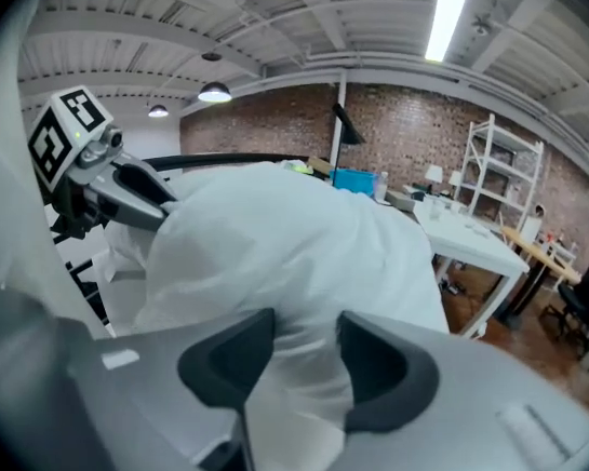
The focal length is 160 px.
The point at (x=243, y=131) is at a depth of 3415 mm.
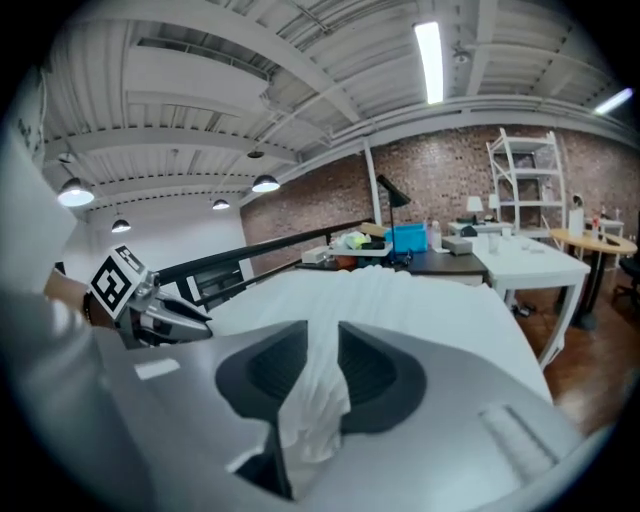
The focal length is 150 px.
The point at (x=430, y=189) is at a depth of 2152 mm.
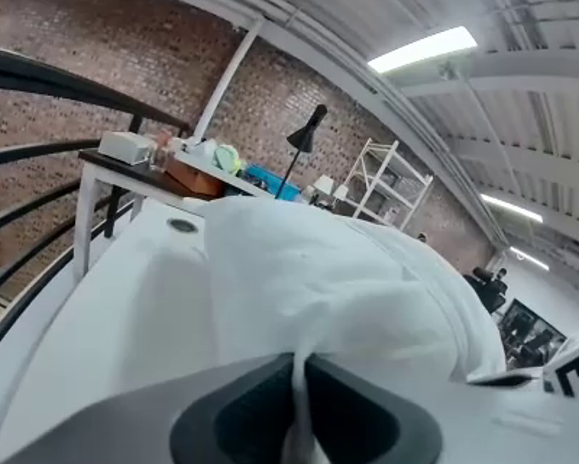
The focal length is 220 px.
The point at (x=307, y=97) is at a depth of 2709 mm.
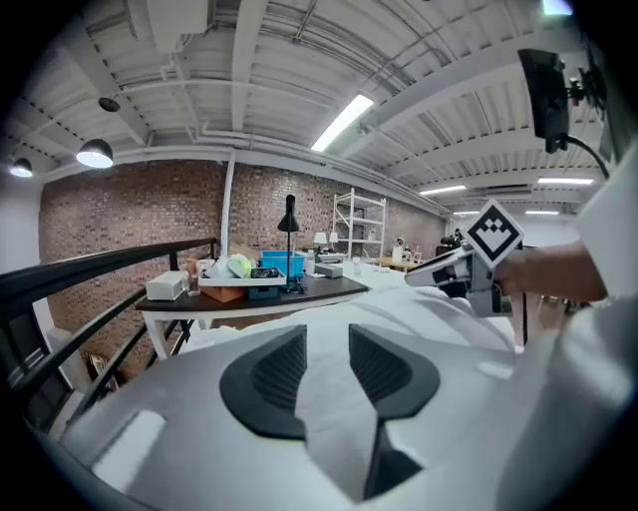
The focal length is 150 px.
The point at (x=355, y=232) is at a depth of 3587 mm.
